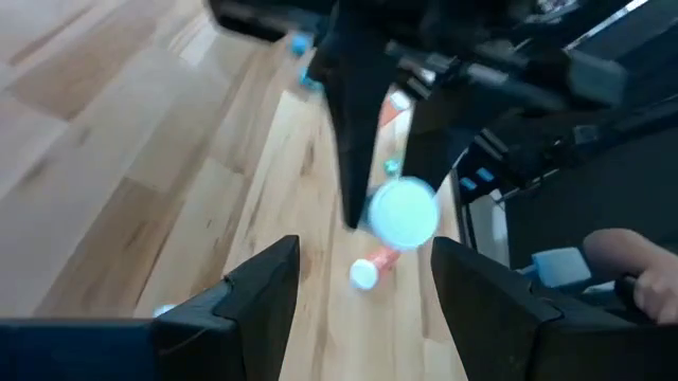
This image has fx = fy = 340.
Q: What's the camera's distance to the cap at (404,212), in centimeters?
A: Approximately 12.4 centimeters.
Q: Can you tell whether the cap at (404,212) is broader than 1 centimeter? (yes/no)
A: Yes.
